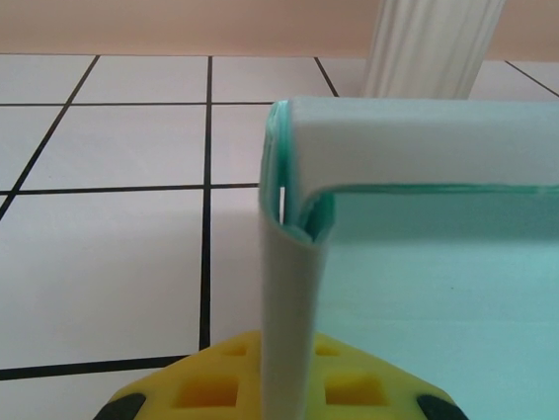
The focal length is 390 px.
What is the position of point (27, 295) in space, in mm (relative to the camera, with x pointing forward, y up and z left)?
(153, -34, 100)

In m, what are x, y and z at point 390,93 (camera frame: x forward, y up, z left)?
(0.205, 0.061, -0.058)

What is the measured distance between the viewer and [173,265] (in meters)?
0.169

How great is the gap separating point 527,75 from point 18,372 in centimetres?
44.7

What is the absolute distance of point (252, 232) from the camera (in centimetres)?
18.7

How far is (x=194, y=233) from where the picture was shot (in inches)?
7.28

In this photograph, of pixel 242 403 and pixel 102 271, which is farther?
pixel 102 271

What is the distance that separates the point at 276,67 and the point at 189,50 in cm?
10.0

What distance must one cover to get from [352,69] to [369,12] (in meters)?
0.081

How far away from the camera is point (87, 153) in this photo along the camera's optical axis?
0.754 feet

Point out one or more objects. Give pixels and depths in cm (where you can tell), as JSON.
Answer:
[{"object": "vase", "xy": [441, 23], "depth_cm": 17.6}, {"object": "paper box", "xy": [455, 295]}]

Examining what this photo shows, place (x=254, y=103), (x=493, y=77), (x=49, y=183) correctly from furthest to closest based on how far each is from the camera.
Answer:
(x=493, y=77), (x=254, y=103), (x=49, y=183)

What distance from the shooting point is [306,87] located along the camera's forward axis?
0.318 m

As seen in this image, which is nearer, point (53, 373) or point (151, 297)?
point (53, 373)

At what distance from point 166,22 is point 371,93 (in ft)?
0.823

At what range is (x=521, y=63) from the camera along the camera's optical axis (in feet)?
1.300

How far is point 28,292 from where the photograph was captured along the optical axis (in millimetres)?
154

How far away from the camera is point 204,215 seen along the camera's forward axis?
0.195 m
